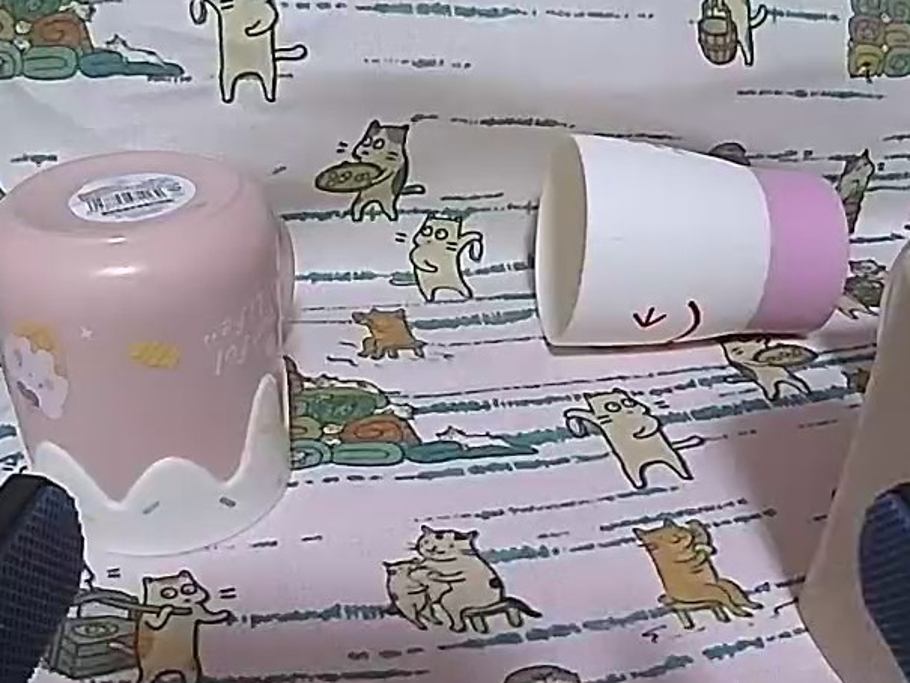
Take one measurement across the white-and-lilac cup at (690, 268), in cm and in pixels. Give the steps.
Physical size ≈ 7.0 cm
Edges: (686, 344), (697, 152)
Size in pixels = √((697 - 686)² + (344 - 152)²) = 192 px
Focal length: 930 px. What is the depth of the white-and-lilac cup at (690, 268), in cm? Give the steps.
Depth = focal length × physical size / size in pixels = 930 × 7.0 / 192 = 33.9 cm
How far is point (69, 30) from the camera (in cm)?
31.9
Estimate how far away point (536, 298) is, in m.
0.380
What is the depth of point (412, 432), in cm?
29.5
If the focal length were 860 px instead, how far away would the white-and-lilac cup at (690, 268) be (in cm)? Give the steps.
Depth = focal length × physical size / size in pixels = 860 × 7.0 / 192 = 31.4 cm
